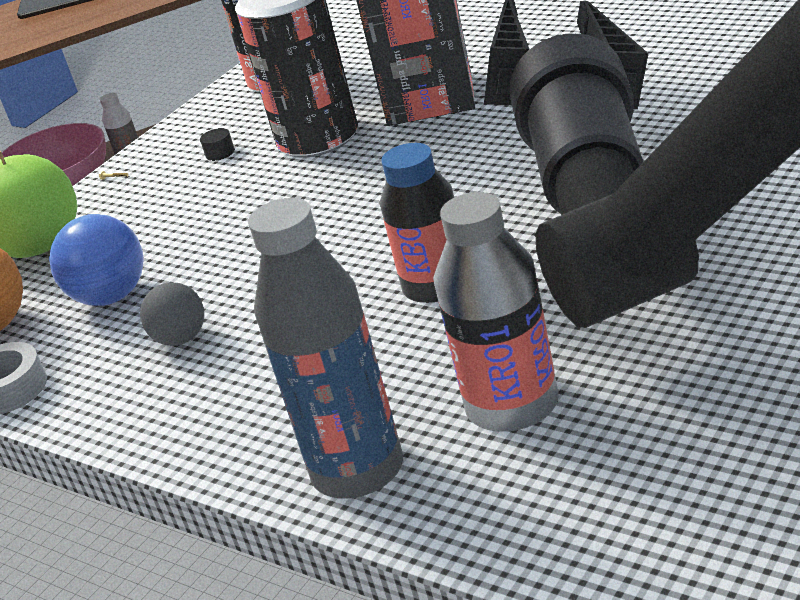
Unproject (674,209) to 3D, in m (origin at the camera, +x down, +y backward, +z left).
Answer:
(-0.043, -0.631, -0.130)

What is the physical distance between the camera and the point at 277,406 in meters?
0.770

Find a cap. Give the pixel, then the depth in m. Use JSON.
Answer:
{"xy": [217, 144], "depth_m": 1.041}

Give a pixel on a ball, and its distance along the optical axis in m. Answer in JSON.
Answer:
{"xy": [172, 314], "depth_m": 0.819}

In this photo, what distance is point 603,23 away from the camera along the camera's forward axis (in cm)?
90.6

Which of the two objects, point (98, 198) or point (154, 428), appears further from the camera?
point (98, 198)

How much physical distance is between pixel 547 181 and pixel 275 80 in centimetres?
29.3

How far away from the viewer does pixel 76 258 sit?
864mm

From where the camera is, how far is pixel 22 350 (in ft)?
2.765

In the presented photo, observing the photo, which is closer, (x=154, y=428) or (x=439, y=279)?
(x=439, y=279)

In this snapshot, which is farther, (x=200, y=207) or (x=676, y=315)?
(x=200, y=207)

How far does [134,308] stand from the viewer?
89.3 cm

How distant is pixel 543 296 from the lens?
803mm

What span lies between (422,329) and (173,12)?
3.054m

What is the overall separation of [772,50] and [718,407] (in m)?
0.212

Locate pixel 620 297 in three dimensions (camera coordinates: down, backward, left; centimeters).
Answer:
(-0.1, -69.0, -11.4)

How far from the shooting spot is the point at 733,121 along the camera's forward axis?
576mm

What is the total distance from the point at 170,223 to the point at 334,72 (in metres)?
0.165

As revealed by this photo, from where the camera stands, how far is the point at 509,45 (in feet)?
2.831
